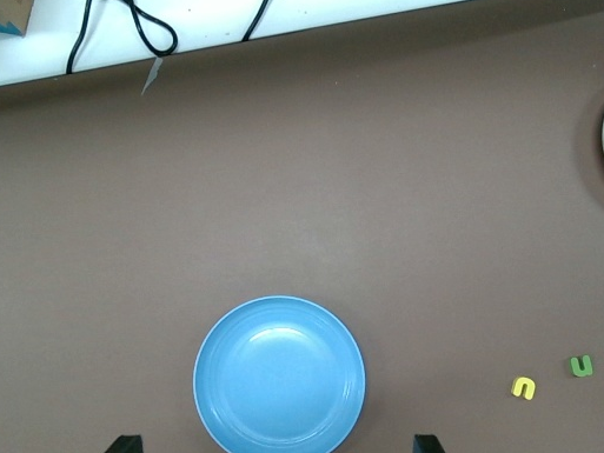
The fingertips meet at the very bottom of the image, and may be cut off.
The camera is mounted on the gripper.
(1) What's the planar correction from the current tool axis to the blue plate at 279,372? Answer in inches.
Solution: left by 1.0 in; down by 3.5 in
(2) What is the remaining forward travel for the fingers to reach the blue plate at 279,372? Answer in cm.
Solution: about 37.0 cm
